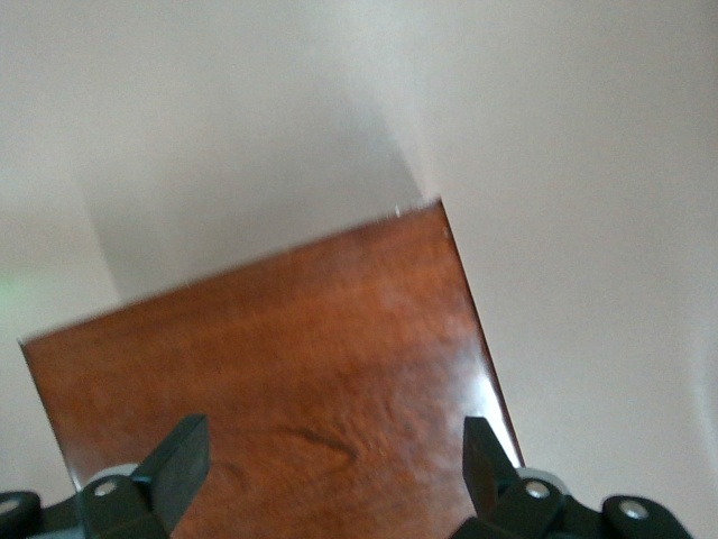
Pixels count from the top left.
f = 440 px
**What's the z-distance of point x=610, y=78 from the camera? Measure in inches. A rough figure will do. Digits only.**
19

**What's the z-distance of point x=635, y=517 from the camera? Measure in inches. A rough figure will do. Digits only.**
4

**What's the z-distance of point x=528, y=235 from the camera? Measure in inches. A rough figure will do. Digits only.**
20

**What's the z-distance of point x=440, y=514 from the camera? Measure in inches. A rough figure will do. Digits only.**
12

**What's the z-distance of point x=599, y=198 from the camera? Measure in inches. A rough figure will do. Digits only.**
19

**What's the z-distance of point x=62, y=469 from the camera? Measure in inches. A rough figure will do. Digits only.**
23

